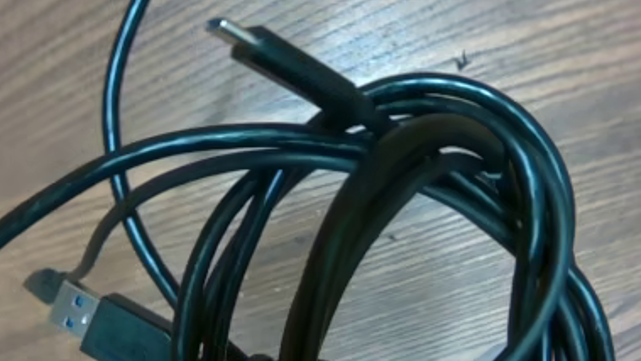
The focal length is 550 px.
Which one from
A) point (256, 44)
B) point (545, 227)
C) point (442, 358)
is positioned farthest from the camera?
point (442, 358)

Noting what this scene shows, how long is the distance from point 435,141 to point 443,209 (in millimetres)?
203

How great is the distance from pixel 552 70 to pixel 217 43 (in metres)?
0.183

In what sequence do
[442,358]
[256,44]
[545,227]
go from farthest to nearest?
1. [442,358]
2. [545,227]
3. [256,44]

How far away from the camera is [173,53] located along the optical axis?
0.306m

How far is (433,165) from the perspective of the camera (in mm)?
107

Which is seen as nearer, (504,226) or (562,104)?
(504,226)

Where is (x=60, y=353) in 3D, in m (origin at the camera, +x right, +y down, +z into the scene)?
(-0.146, 0.097, 0.300)

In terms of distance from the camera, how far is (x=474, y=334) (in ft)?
0.973

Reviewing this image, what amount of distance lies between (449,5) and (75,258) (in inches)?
9.82

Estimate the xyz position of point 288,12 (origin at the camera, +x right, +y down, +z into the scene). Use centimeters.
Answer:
(-1.8, -9.2, 30.5)

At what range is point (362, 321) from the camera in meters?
0.298

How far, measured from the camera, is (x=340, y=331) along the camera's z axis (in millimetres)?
297

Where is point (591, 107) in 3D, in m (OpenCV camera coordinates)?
(0.145, -0.039, 0.300)

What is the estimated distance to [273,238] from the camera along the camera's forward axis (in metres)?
0.300

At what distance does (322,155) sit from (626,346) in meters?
0.267

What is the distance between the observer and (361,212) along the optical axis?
9.9 centimetres

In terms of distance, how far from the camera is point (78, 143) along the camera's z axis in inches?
12.00

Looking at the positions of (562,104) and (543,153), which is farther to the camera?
(562,104)

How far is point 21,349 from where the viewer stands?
300 millimetres

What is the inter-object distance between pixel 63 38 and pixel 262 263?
17.0 cm

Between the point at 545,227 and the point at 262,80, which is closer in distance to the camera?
the point at 545,227

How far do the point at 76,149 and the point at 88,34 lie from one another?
6.5 cm
